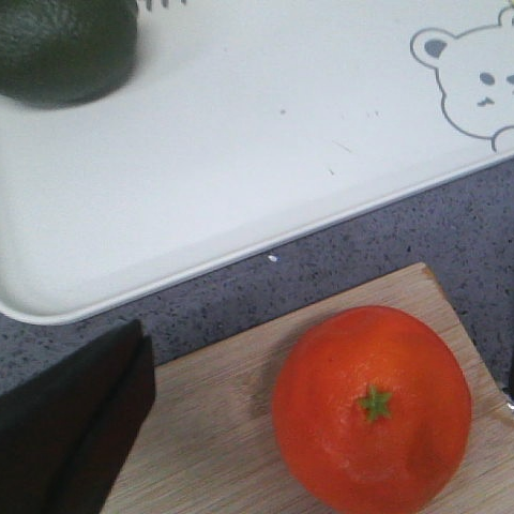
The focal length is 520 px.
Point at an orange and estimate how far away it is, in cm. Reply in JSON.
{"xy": [373, 404], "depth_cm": 17.0}
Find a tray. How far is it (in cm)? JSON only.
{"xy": [266, 122], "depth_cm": 29.7}
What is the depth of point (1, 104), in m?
0.28
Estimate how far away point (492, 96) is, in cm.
32.4
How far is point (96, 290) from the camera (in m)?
0.24
